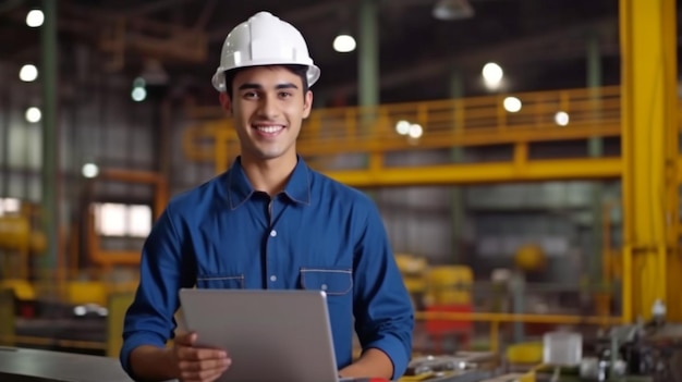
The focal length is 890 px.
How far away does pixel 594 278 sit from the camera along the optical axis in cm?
2525

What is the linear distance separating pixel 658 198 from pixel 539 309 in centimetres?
1252

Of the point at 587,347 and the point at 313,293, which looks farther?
the point at 587,347

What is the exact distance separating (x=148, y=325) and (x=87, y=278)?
787 inches

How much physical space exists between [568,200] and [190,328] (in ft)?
93.6

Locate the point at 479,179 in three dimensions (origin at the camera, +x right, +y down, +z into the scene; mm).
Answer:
(2483, -214, 15961)

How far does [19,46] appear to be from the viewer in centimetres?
2116

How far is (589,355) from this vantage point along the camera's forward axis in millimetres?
6750

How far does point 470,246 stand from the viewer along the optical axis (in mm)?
31281

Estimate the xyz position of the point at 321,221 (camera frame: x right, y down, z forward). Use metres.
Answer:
(-0.05, 0.08, 2.39)

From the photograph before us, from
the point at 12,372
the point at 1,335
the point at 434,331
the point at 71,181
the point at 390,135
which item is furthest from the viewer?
the point at 71,181

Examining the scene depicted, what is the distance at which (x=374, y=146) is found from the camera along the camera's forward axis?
16938mm

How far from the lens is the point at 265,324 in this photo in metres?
2.01

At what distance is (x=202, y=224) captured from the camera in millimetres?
2387

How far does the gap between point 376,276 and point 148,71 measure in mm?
19509

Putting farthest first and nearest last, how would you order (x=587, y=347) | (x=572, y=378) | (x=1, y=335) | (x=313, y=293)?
(x=1, y=335), (x=587, y=347), (x=572, y=378), (x=313, y=293)

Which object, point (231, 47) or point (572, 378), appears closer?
point (231, 47)

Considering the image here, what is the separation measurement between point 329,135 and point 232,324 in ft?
67.1

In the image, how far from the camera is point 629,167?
8195 mm

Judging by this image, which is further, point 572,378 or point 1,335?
point 1,335

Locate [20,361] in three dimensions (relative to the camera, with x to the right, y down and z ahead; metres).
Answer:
(-1.17, 0.62, 3.24)

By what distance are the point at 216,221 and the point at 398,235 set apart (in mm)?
29309

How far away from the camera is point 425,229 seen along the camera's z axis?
106ft
